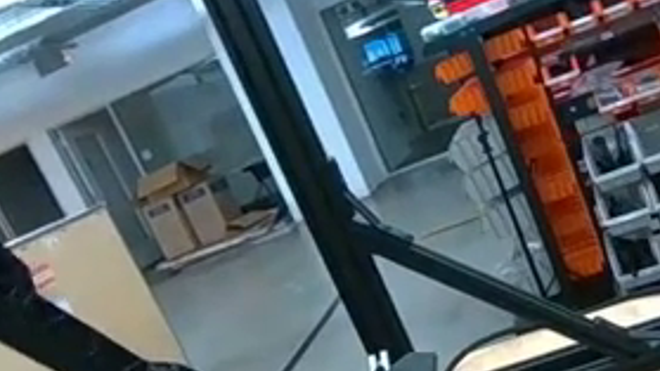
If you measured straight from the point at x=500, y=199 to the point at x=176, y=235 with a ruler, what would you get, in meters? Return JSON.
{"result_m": 3.3}

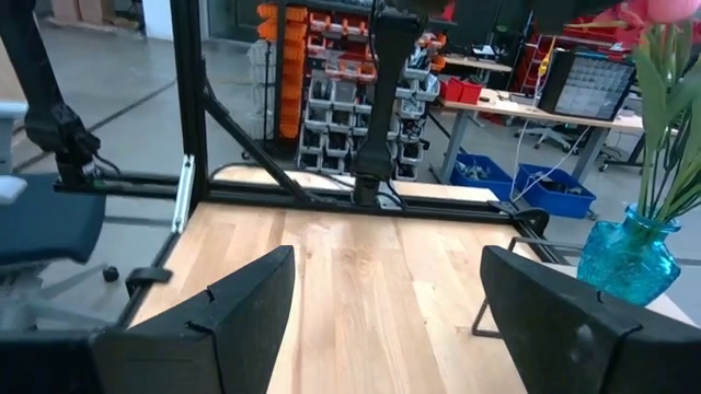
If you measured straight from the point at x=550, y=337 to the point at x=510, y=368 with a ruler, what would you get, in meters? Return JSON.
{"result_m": 0.5}

